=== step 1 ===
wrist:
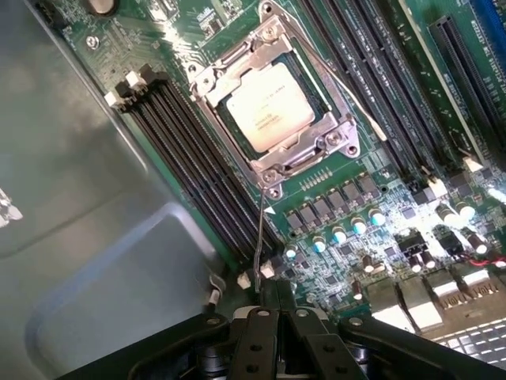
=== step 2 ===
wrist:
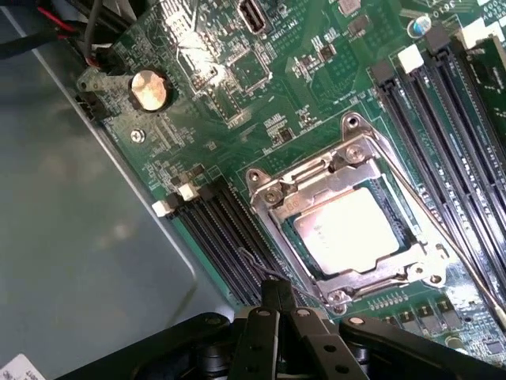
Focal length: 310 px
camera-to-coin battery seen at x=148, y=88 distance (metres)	0.159
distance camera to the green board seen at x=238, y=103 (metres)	0.156
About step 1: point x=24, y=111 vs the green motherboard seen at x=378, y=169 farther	green motherboard seen at x=378, y=169
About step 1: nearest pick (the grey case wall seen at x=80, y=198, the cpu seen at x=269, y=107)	grey case wall
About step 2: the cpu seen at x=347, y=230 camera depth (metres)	0.158
